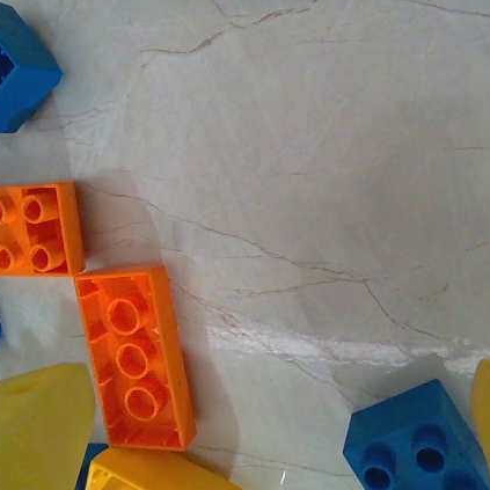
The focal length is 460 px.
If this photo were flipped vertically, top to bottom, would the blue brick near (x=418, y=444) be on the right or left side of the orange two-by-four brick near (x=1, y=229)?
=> right
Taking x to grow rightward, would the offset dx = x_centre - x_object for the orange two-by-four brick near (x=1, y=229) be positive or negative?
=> positive
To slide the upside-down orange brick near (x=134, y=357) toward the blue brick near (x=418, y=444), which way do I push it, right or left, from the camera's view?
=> right
